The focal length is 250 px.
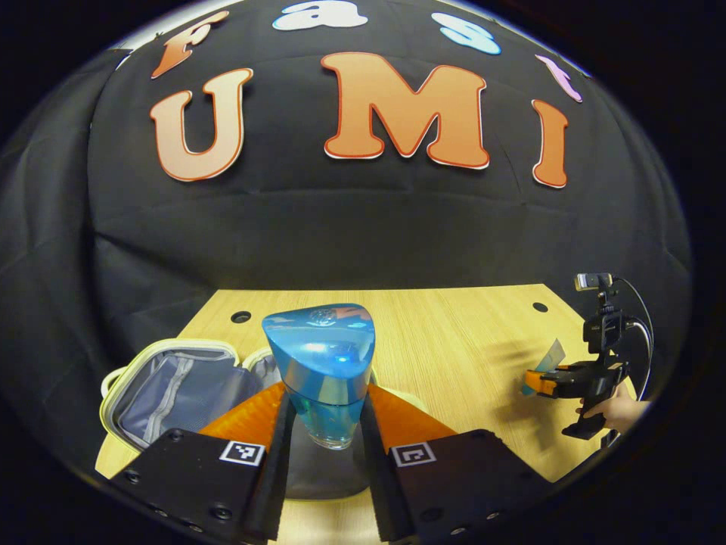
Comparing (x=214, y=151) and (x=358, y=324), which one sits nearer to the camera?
(x=358, y=324)

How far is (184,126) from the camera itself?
34.9 centimetres

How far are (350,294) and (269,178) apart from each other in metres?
0.41

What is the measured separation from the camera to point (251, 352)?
456 millimetres

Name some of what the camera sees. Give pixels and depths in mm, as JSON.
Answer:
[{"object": "blue bottle", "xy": [322, 362], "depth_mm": 83}, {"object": "suitcase", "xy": [178, 386], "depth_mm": 291}]

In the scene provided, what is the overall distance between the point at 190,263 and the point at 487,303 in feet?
2.84

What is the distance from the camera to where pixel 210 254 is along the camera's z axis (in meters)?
0.56

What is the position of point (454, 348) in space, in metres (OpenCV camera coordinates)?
(0.211, 0.189, 0.492)

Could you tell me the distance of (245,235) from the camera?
546 millimetres

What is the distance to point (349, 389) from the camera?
0.09 m

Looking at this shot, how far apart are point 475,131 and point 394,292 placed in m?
0.54

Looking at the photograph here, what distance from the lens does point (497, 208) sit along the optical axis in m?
0.56

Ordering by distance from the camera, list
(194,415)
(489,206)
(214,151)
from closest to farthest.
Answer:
(194,415), (214,151), (489,206)

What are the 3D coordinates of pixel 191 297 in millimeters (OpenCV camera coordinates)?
(-531, 90, 614)

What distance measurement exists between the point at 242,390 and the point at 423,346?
378 millimetres

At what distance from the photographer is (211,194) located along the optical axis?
1.534ft

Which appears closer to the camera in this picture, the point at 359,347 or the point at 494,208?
the point at 359,347

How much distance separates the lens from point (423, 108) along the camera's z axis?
1.329 ft
